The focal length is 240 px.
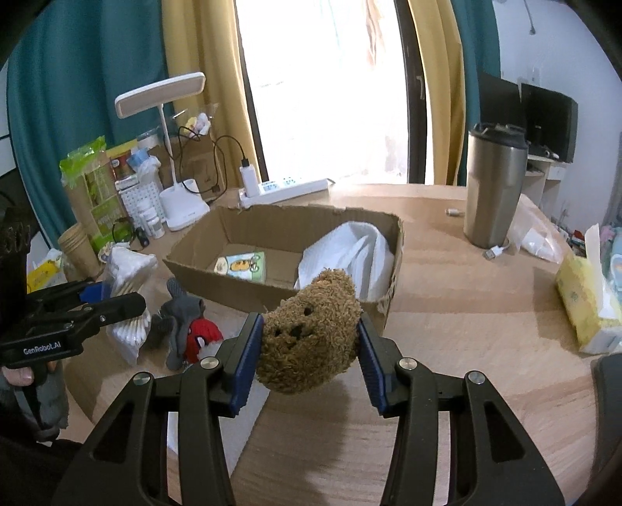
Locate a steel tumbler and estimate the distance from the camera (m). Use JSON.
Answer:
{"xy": [494, 187], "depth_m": 0.219}

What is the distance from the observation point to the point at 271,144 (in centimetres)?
198.3

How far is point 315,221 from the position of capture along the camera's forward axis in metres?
0.289

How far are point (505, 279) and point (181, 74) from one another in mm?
815

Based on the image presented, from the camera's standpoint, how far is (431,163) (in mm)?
819

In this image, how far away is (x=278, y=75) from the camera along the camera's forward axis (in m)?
1.452

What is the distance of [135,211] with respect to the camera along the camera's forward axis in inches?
17.57

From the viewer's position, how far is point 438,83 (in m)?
0.622

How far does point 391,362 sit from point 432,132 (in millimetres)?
949

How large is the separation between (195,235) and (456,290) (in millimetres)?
337

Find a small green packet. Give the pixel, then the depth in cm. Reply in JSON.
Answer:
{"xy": [241, 267], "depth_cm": 27.7}

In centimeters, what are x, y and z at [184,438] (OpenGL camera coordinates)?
(-3.1, -4.7, -4.1)

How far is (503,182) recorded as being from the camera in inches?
8.13

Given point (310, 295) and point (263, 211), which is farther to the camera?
point (263, 211)

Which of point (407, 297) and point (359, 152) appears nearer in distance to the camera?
point (407, 297)

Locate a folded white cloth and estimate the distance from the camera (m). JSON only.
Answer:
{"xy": [350, 253], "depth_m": 0.247}

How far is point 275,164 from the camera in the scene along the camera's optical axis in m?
2.120

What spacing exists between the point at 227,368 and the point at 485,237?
0.337m

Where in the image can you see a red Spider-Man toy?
(202, 339)

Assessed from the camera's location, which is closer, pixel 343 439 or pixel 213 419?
pixel 213 419

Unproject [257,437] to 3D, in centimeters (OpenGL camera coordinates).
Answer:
(-3.9, -14.4, -14.6)
